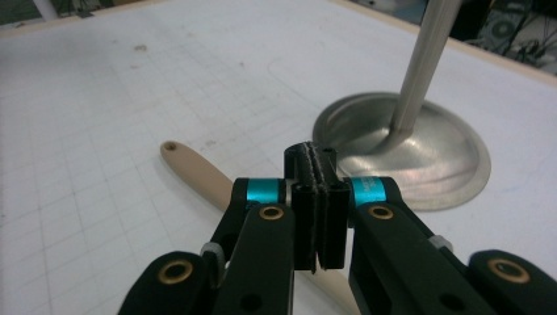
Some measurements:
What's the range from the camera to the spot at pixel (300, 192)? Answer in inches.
Around 3.0in
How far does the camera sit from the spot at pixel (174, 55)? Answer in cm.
Around 37.7cm
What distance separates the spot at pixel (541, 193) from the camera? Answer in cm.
Around 21.0cm
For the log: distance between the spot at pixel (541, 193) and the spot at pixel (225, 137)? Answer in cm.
Around 25.3cm
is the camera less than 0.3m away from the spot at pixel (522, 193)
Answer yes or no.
Yes
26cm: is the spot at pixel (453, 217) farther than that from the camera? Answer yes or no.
No
